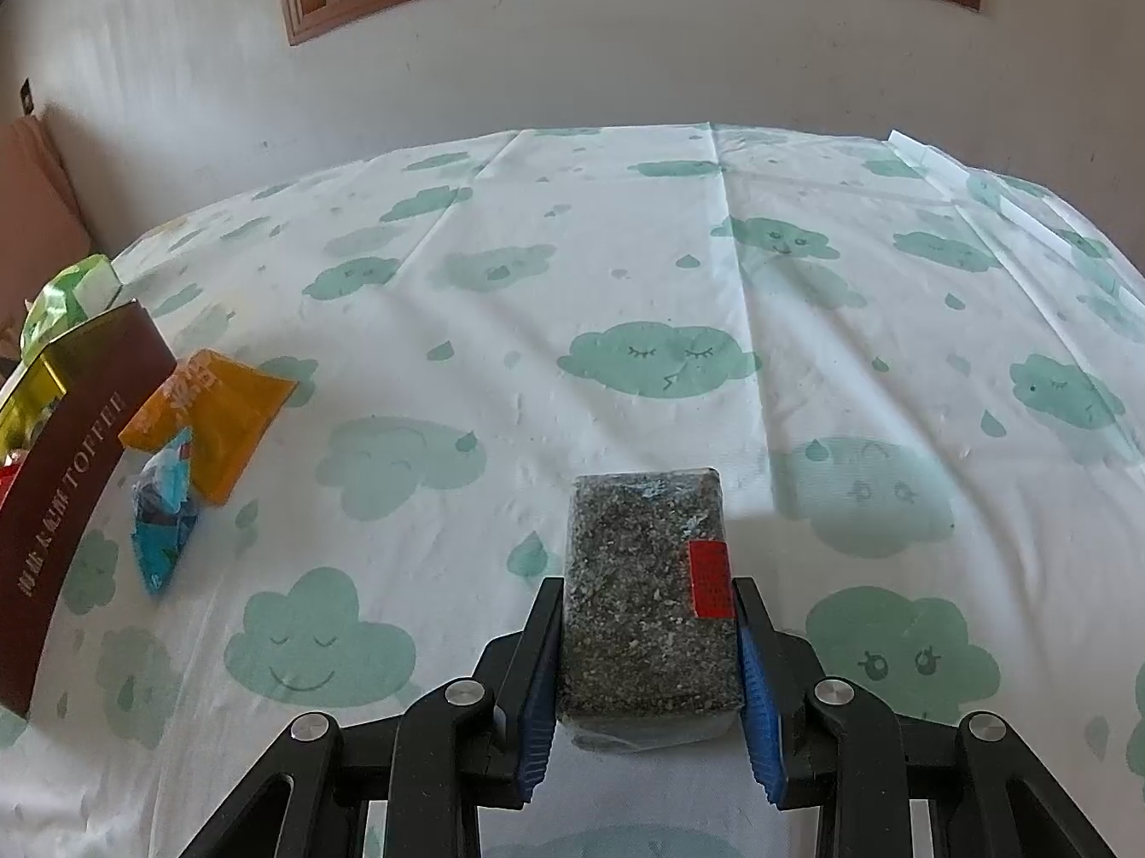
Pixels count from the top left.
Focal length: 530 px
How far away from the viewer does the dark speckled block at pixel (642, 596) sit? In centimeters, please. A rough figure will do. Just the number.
11
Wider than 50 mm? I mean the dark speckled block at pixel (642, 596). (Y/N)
N
